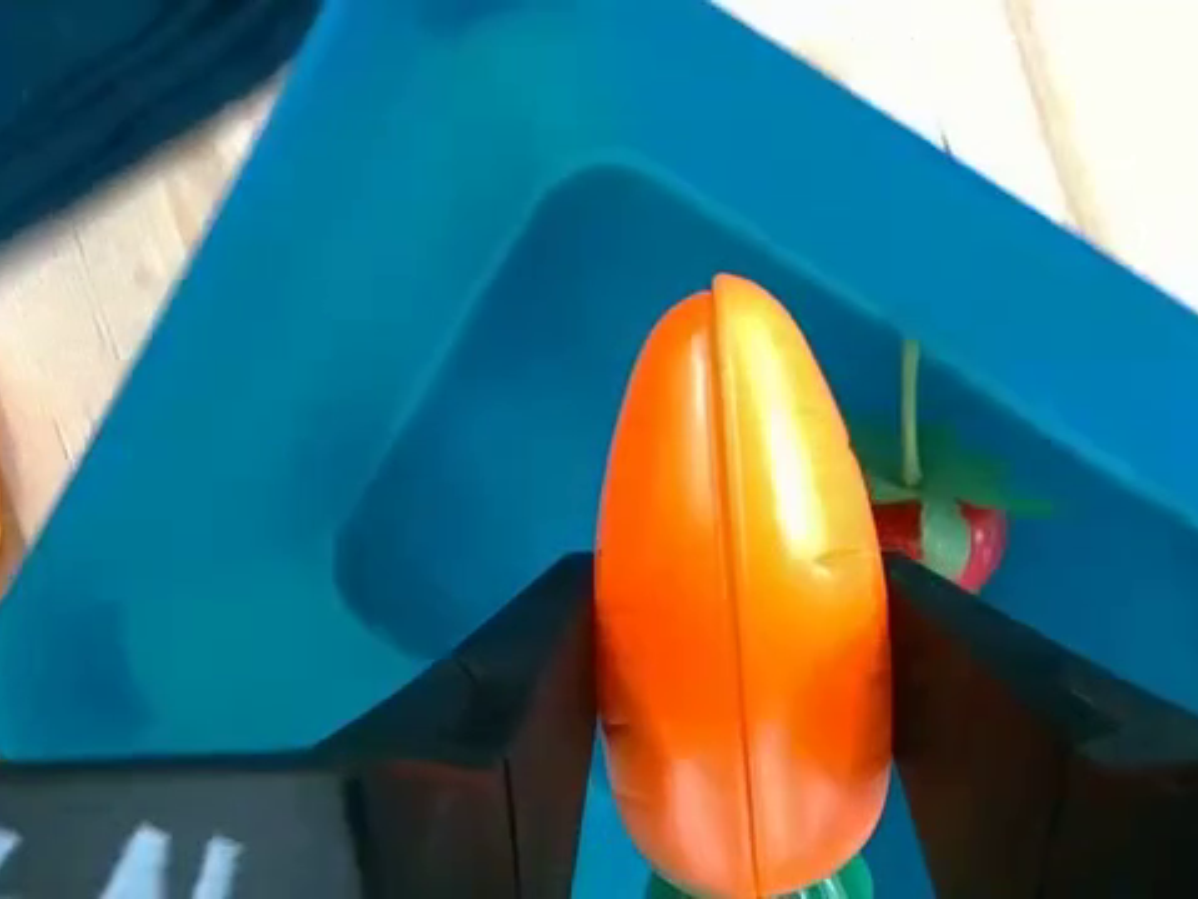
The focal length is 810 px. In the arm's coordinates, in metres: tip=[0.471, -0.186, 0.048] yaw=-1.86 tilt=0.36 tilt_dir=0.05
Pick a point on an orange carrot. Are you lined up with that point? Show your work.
Orange carrot: pixel (742, 588)
Where the gripper would land: (745, 588)
Offset right in the image ≈ 0.000 m
Offset up in the image ≈ 0.005 m
Image right, in the arm's axes = (cos(yaw), sin(yaw)) = (cos(-1.86), sin(-1.86)) = (-0.285, -0.958)
Image up, in the arm's axes = (-sin(yaw), cos(yaw)) = (0.958, -0.285)
Move = offset right * image right + offset up * image up = 0.000 * (-0.285, -0.958) + 0.005 * (0.958, -0.285) = (0.005, -0.001) m
Goal = tip + move = (0.471, -0.186) + (0.005, -0.001) = (0.476, -0.187) m
Distance to move = sqrt(0.005^2 + (-0.001)^2) = 0.005 m
Lined up (within 0.02 m)? 0.005 < 0.02, so yes
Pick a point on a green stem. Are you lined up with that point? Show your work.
Green stem: pixel (942, 530)
Where the gripper would land: (745, 588)
Offset right in the image ≈ 0.032 m
Offset up in the image ≈ 0.005 m
Image right, in the arm's axes = (cos(yaw), sin(yaw)) = (cos(-1.86), sin(-1.86)) = (-0.285, -0.958)
Image up, in the arm's axes = (-sin(yaw), cos(yaw)) = (0.958, -0.285)
Move = offset right * image right + offset up * image up = 0.032 * (-0.285, -0.958) + 0.005 * (0.958, -0.285) = (-0.004, -0.032) m
Goal = tip + move = (0.471, -0.186) + (-0.004, -0.032) = (0.467, -0.218) m
Distance to move = sqrt((-0.004)^2 + (-0.032)^2) = 0.032 m
Lined up (within 0.02 m)? 0.032 >= 0.02, so no
